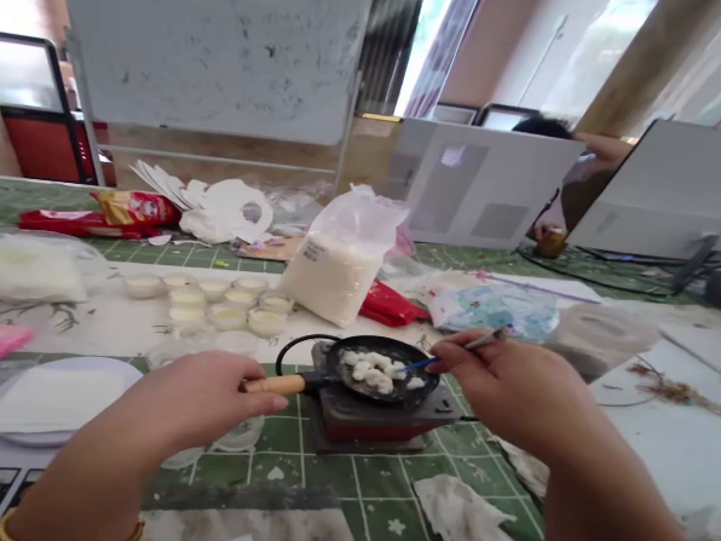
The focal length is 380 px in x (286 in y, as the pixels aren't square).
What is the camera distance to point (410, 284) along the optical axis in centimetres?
75.4

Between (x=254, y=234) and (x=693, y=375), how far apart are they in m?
0.832

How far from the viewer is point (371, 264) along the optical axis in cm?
55.4

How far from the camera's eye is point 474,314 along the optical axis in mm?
587

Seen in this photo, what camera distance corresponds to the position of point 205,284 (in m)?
0.551

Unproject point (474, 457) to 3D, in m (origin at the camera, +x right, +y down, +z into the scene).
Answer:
(0.115, 0.252, 0.370)

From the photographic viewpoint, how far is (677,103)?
6.726ft

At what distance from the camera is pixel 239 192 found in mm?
949

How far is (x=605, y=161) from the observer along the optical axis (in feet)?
5.636

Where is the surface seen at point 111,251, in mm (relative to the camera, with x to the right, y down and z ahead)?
(-466, -49, 664)

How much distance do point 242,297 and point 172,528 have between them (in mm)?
375

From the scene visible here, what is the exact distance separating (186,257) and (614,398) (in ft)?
2.418

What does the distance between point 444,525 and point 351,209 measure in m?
0.454

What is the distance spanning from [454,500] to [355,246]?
38.8 cm

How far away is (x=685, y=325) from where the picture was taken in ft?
2.791

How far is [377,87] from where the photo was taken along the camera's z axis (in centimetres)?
237.8

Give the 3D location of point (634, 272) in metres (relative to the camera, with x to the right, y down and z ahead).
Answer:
(0.725, 0.020, 1.158)
